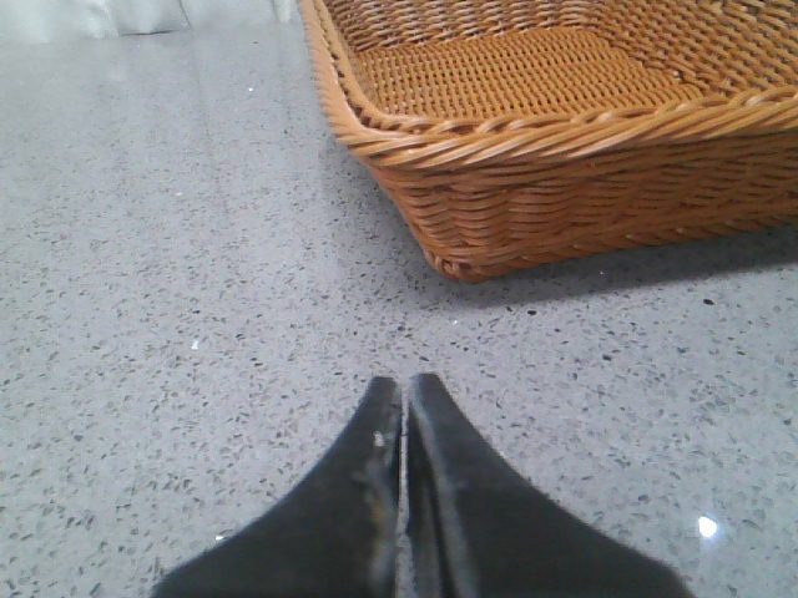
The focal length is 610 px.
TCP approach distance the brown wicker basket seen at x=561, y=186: 8.4 centimetres
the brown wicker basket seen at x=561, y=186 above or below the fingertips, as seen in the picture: above
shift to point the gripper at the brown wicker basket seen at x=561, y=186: right by 5.0 centimetres and up by 3.2 centimetres
